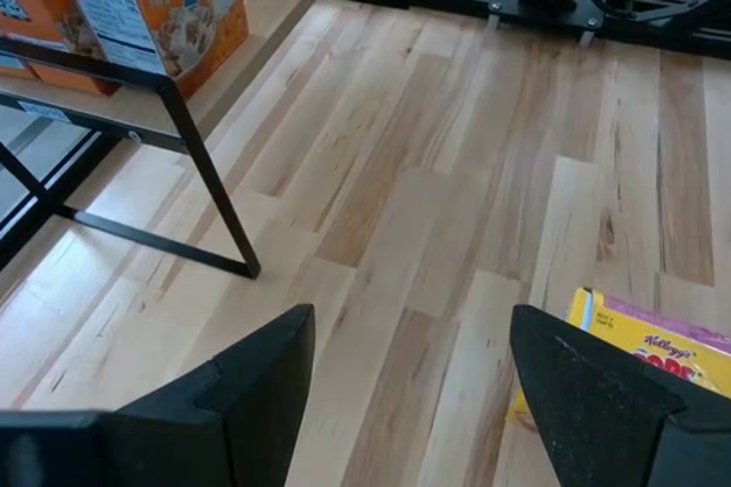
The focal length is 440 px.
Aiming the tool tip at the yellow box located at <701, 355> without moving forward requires 4.9 inches right and 1.9 inches down.
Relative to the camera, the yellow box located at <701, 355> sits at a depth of 7.2 inches.
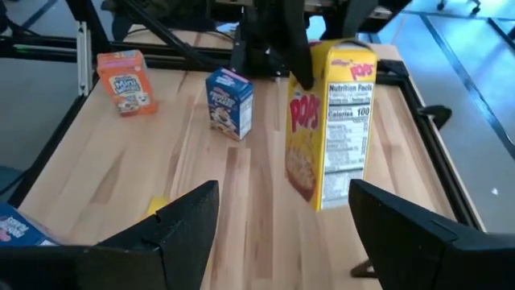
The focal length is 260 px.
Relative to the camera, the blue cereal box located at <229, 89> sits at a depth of 16.9 inches.
